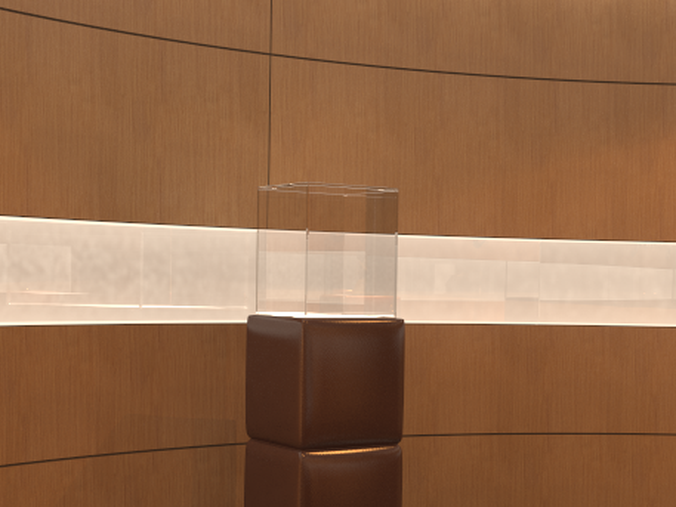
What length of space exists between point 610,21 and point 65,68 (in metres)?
2.52

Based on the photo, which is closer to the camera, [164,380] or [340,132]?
[164,380]

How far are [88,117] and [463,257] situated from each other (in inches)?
71.4

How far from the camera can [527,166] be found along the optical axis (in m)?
6.10

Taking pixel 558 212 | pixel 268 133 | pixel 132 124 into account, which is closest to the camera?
pixel 132 124

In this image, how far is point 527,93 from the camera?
611cm

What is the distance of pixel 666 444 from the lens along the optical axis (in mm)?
6090

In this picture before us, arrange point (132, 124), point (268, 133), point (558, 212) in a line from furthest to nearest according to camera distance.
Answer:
1. point (558, 212)
2. point (268, 133)
3. point (132, 124)

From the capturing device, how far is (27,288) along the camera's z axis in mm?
5050

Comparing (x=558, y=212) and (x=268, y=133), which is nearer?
(x=268, y=133)

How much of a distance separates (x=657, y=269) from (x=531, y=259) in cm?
61

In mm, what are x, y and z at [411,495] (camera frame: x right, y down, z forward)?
(337, 1112, 5970)

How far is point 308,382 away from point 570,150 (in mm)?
2001

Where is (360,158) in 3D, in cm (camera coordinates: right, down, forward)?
(10, -42, 591)

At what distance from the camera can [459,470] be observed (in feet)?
19.8

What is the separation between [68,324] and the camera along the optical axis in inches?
204

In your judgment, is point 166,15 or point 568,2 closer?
point 166,15

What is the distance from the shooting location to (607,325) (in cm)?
612

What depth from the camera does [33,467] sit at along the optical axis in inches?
199

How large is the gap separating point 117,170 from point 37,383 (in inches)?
35.1

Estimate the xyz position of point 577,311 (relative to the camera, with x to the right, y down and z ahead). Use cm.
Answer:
(113, 27, 612)

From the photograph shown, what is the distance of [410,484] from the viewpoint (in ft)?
19.6

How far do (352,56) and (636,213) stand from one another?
1517mm
